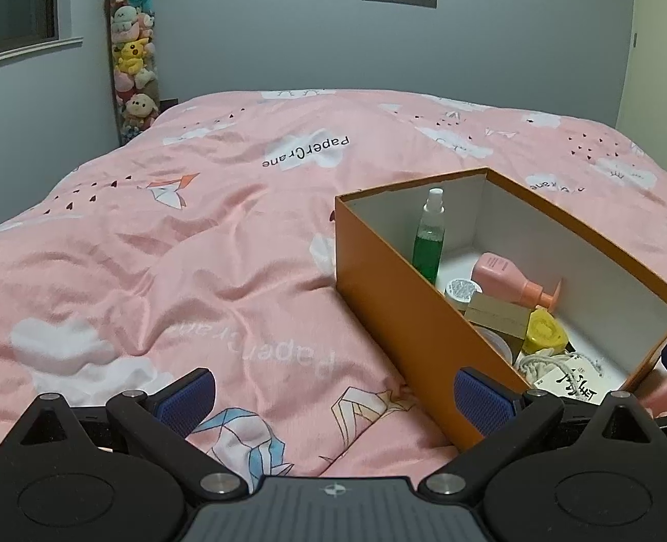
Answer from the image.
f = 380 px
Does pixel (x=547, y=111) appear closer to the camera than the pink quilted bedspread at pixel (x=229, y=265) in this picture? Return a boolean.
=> false
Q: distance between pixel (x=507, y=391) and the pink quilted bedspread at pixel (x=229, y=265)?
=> about 13.9 inches
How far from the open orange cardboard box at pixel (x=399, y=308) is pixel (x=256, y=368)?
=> about 5.2 inches
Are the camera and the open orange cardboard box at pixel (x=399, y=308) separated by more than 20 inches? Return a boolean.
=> false
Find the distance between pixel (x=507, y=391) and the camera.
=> about 4.1 inches
